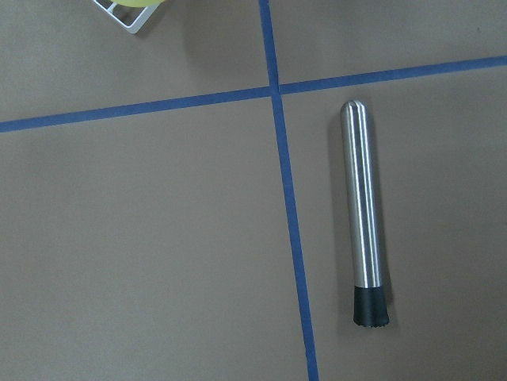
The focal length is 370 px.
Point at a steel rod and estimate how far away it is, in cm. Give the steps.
Position in the image: (364, 215)
Endpoints: (348, 101), (372, 327)
Size in the image = √((372 - 348)² + (327 - 101)²) = 227 px
True size ≈ 21.1 cm
Depth = focal length × true size / size in the image = 370 × 21.1 / 227 = 34.4 cm
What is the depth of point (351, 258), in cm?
36.2
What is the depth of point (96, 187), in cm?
36.1
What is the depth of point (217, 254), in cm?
36.2
